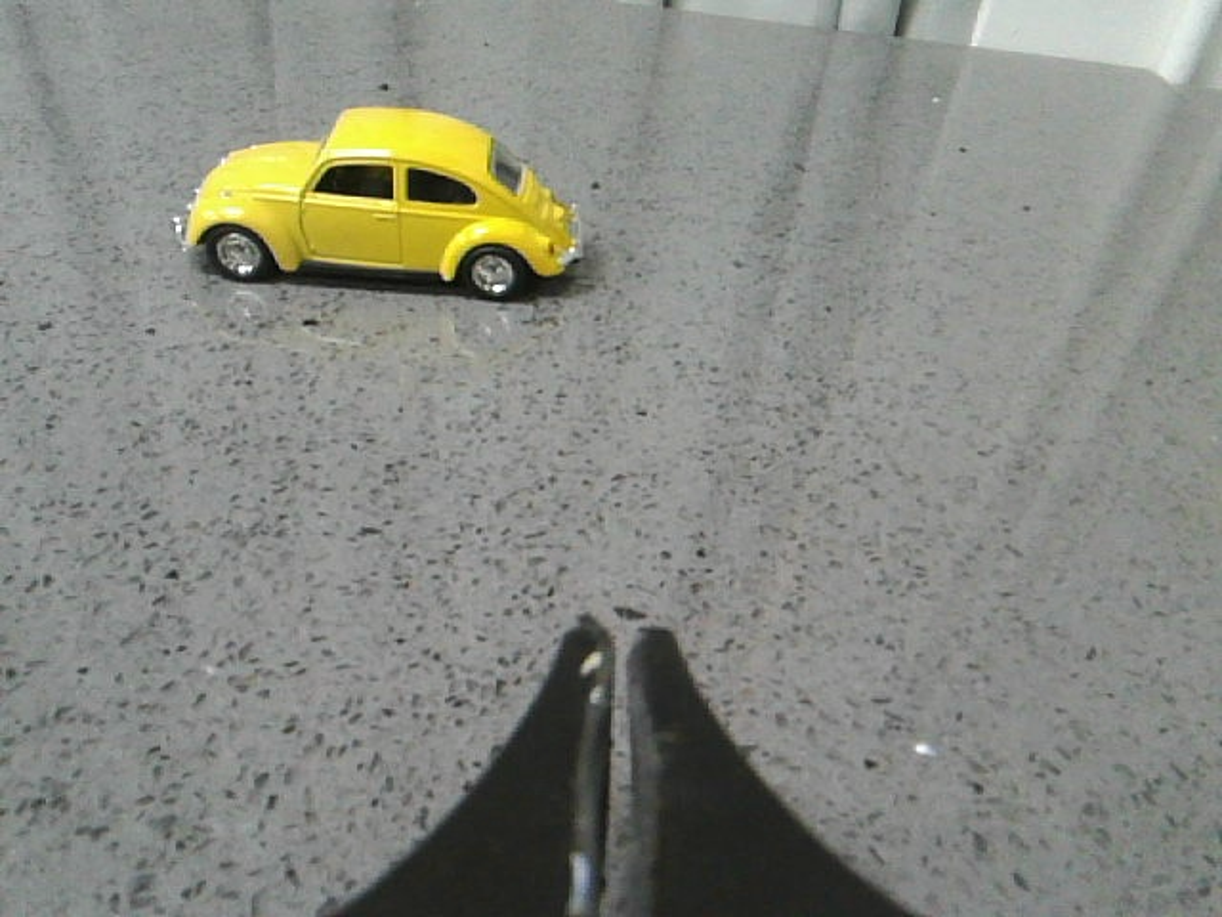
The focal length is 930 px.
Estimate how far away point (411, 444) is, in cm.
21.6
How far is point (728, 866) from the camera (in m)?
0.07
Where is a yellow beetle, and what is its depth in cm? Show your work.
Pixel: (409, 190)
Edge pixels: (202, 185), (575, 213)
Size in the image = sqrt((575 - 202)**2 + (213 - 185)**2) = 374 px
Physical size ~ 10.4 cm
Depth = focal length * physical size / size in the image = 930 * 10.4 / 374 = 25.9 cm
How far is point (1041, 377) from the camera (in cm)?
27.1
